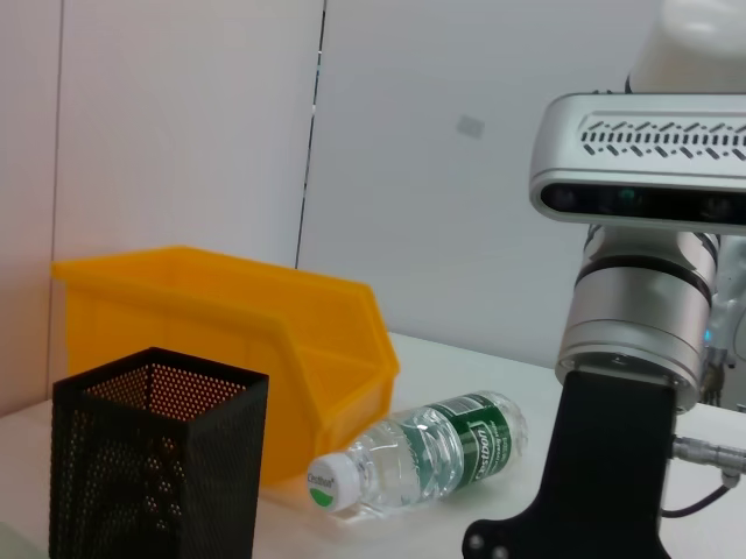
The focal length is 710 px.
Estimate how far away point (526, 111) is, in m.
0.810
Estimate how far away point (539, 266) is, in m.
0.832
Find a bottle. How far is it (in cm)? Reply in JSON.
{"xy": [415, 453], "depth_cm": 44.0}
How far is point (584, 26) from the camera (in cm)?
77.8
